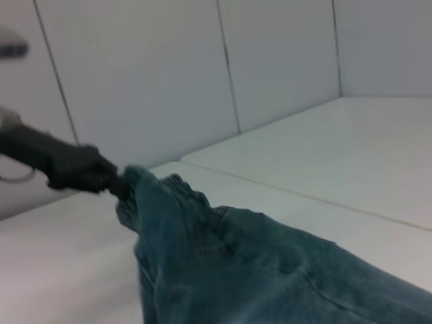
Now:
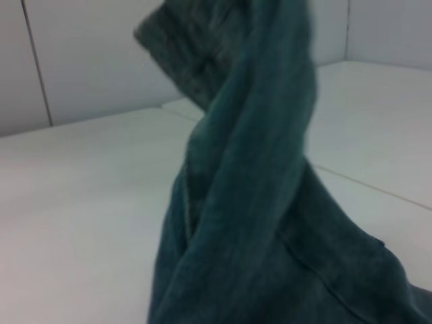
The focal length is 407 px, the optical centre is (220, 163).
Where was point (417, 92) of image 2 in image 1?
[401, 120]
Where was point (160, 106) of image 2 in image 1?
[179, 159]
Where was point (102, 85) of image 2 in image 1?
[129, 149]
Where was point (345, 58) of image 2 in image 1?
[340, 95]
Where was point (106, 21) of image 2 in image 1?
[128, 98]
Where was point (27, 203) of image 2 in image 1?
[82, 252]
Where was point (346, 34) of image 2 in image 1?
[336, 74]
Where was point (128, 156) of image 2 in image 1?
hidden
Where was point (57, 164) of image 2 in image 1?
[100, 219]
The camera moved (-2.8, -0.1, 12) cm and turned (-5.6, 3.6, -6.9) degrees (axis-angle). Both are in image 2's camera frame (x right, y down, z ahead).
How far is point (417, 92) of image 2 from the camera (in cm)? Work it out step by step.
In image 1: (401, 120)
Lens distortion: small
With the camera's turn undone = (401, 120) rotated by (5.6, -3.6, 6.9) degrees = (379, 101)
Disparity in x = 379 - 417 = -38 px
Pixels from centre = 379 - 220 = 159 px
Depth = (focal length * move right - pixels from centre * move ahead) / disparity = (407 * (-2.8) - 159 * 12) / (-38) = (-1139.6 - 1908) / (-38) = -3047.6 / (-38) = 80.2 cm
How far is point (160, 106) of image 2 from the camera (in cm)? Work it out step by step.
In image 1: (179, 159)
Lens distortion: small
With the camera's turn undone = (179, 159) rotated by (5.6, -3.6, 6.9) degrees = (156, 112)
Disparity in y = 112 - 106 = 6 px, too small to triangulate
Estimated depth ~ 81.6 cm
